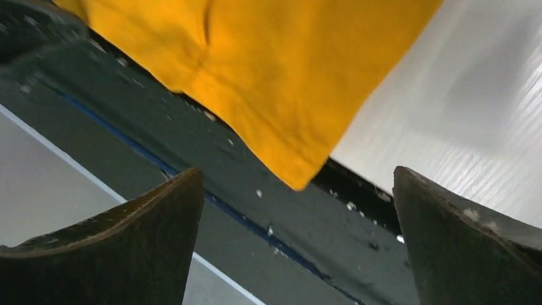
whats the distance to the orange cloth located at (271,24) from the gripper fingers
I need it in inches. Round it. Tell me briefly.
Close to 3 inches.
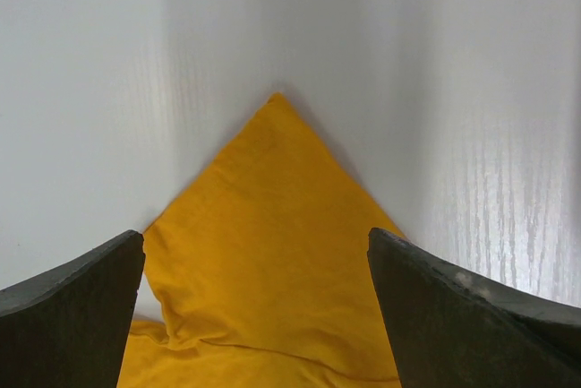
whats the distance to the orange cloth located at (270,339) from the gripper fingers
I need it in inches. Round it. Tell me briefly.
Close to 5 inches.
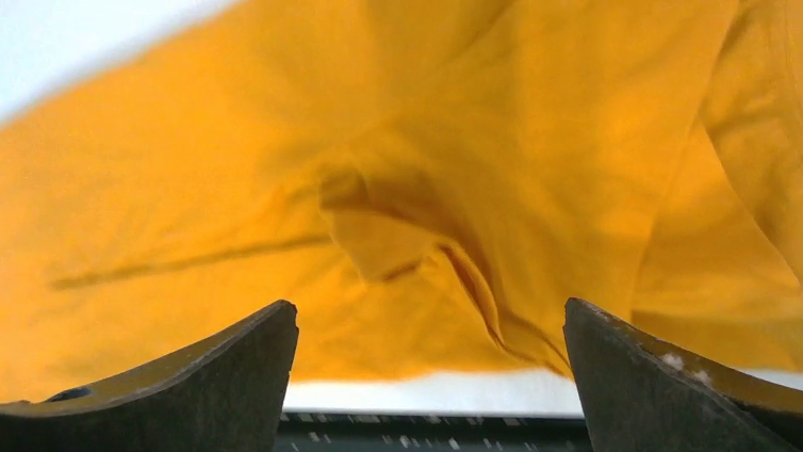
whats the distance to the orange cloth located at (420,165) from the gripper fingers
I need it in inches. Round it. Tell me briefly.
Close to 4 inches.
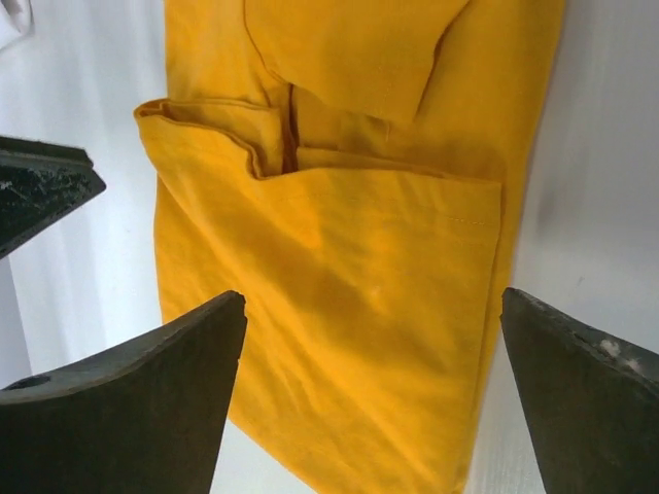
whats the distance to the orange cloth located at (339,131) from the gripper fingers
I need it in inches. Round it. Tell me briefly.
Close to 3 inches.
